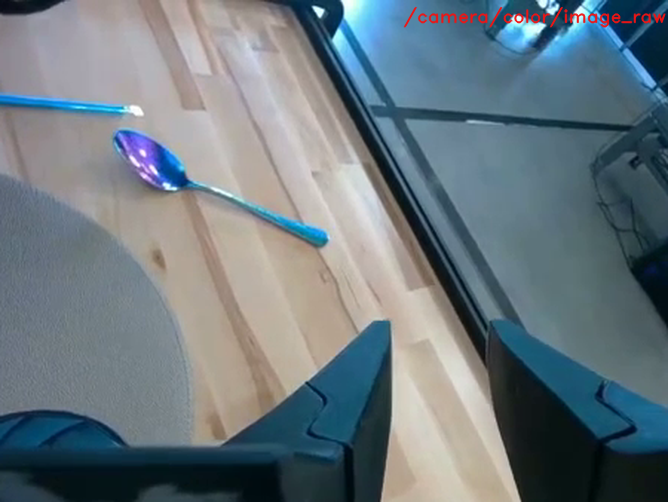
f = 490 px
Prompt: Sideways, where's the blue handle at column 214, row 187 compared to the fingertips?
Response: 0.188 metres to the left

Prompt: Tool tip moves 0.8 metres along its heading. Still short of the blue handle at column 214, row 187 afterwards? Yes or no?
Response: no

